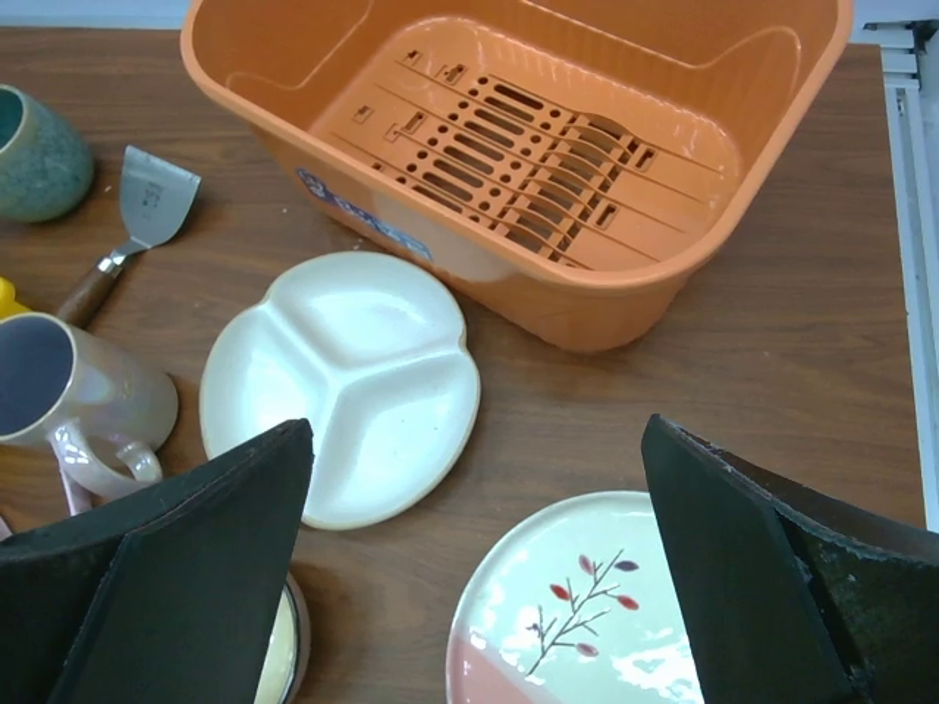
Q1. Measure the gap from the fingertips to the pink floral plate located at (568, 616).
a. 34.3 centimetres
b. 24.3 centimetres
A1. b

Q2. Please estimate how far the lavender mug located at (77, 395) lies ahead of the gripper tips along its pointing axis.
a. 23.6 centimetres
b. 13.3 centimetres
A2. b

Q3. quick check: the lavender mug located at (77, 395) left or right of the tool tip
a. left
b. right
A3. a

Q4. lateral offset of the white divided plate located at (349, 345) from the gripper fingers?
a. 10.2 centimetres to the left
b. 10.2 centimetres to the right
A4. a

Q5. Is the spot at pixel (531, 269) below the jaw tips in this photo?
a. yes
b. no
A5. b

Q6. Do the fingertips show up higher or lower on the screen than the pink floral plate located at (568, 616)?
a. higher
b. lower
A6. a

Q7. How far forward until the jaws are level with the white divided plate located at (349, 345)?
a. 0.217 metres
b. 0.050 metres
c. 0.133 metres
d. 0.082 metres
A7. a

